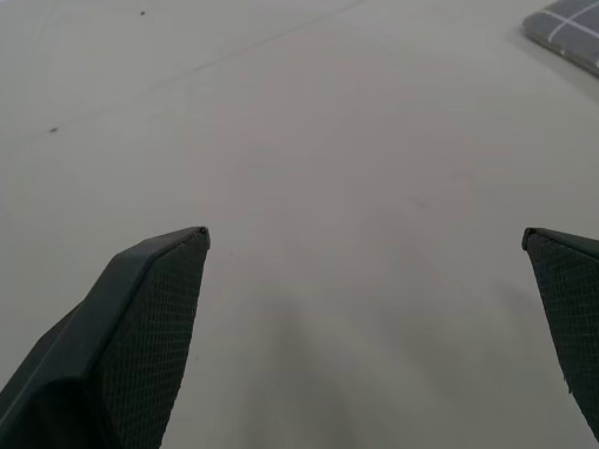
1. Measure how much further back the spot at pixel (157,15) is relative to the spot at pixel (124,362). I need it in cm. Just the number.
33.6
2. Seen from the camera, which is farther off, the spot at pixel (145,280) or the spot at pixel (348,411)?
spot at pixel (348,411)
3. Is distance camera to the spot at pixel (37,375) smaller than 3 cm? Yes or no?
No
